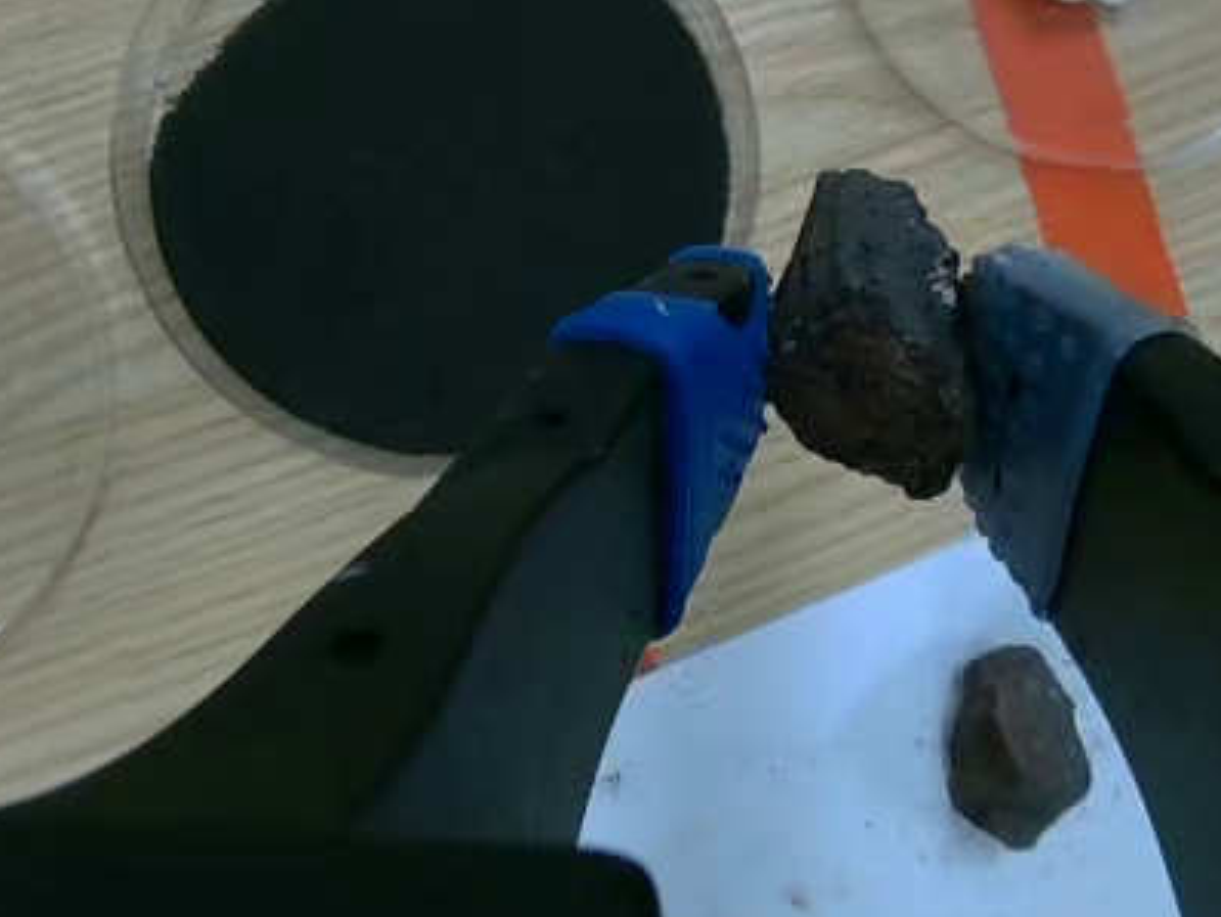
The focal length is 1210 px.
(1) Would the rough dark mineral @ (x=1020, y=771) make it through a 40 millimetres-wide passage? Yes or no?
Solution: yes
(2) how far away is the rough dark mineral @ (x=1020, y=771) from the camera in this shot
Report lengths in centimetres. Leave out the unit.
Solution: 18.4
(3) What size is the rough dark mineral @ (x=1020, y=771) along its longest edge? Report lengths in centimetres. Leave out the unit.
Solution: 2.9
